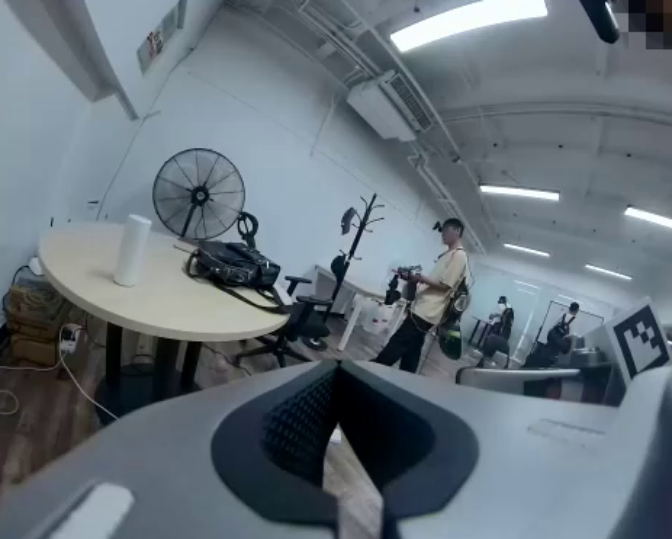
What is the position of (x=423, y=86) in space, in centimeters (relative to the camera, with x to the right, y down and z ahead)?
(108.1, -223.9, 208.1)

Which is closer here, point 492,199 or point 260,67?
point 260,67

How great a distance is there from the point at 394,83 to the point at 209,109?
1842 mm

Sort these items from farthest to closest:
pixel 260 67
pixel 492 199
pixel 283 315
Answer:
pixel 492 199
pixel 260 67
pixel 283 315

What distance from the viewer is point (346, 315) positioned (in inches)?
135.03

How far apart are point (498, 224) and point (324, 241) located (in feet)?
14.213

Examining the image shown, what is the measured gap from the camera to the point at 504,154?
101.18 inches

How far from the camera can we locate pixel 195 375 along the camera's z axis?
1112mm

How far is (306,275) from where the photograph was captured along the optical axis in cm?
280.7

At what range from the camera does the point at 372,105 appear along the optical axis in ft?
7.048

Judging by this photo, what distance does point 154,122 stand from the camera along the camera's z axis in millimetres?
1309

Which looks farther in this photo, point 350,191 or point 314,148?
point 350,191

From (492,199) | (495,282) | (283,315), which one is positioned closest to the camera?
(283,315)

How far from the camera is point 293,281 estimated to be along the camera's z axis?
1835 millimetres

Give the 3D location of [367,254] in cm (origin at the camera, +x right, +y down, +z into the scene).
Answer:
(49.7, -22.5, 337.5)

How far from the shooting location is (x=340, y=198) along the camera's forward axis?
2801 mm

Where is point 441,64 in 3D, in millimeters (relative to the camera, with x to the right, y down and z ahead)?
(1152, -2188, 1656)

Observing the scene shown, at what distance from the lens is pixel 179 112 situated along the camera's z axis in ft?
4.640

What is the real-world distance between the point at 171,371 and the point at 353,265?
109.84 inches

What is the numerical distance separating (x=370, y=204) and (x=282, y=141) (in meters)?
1.180

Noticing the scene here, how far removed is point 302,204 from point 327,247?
685 millimetres

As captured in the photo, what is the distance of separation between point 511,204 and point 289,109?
13.984ft

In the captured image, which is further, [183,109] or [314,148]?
[314,148]
